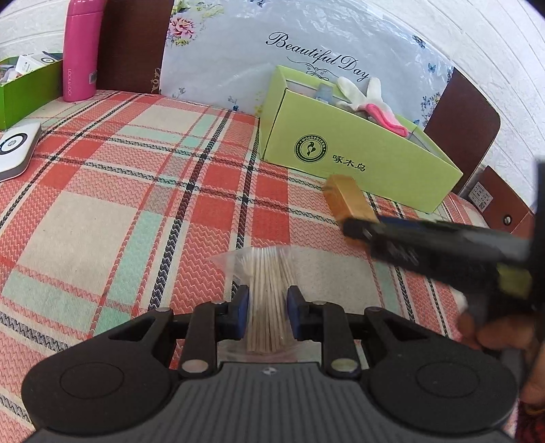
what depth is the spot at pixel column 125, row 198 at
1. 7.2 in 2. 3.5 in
1

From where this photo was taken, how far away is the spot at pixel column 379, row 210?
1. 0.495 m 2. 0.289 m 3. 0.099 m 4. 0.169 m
2

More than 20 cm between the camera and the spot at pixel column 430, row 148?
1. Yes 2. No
1

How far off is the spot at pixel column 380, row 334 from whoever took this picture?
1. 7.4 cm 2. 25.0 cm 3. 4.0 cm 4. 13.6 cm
1

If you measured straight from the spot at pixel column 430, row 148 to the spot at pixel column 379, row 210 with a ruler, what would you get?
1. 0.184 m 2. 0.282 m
1

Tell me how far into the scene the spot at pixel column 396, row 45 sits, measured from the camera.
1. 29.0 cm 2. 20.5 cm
1

